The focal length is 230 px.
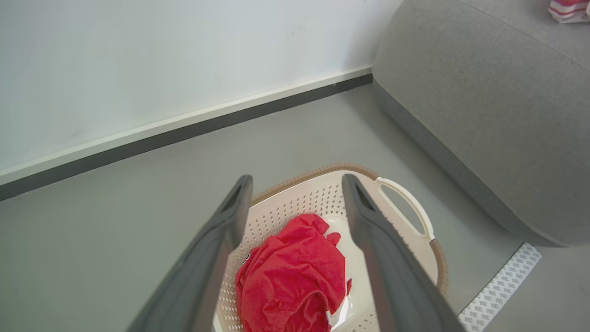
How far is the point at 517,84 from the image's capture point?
0.324 meters

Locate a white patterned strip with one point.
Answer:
(500,288)

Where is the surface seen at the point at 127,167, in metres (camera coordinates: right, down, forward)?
(-0.367, -0.020, 0.485)

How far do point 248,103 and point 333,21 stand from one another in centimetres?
27.2

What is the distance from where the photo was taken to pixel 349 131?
1.964 feet

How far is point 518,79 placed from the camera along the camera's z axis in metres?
0.322

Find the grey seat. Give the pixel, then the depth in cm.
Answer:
(479,96), 36.9 cm

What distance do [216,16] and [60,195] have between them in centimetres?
46.6

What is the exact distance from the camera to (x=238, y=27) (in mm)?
421

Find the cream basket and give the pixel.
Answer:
(417,256)

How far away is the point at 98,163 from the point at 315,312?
0.528 meters

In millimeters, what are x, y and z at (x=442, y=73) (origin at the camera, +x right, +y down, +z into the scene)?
(274, -193, 409)

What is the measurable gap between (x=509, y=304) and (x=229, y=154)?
0.629 metres

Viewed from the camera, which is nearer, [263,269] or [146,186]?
[263,269]

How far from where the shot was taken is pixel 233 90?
0.516m

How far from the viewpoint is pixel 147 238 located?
0.407 meters

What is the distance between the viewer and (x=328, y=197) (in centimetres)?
40.4

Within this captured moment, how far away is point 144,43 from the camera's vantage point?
1.198 ft

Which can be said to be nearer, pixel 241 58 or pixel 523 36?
pixel 523 36
